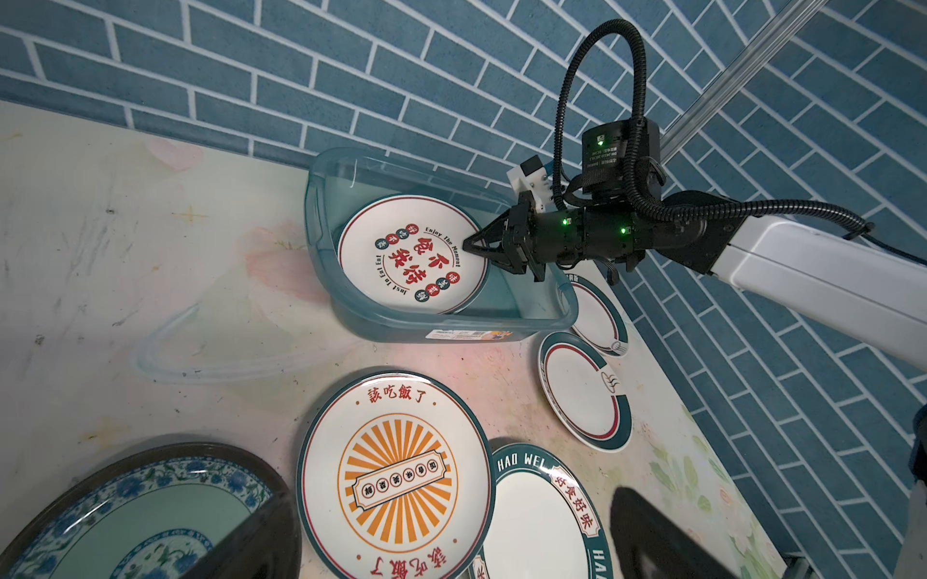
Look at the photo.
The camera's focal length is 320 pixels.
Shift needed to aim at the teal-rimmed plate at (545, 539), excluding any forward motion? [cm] Right 10.0 cm, down 27.6 cm
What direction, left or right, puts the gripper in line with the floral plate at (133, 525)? Left
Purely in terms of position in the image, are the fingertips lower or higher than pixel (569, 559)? Higher
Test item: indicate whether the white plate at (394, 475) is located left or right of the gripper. Left
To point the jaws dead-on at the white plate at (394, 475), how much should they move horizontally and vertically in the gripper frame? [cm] Left 5.6 cm, down 18.0 cm
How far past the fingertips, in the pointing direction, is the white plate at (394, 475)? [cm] 14.5 cm
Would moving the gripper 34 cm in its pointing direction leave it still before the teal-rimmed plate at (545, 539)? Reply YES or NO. NO
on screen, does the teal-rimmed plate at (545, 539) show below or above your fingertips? Below
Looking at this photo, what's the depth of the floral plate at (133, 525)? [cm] 21.2 cm
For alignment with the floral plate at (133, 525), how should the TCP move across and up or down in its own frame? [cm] Left 21.0 cm, down 12.5 cm
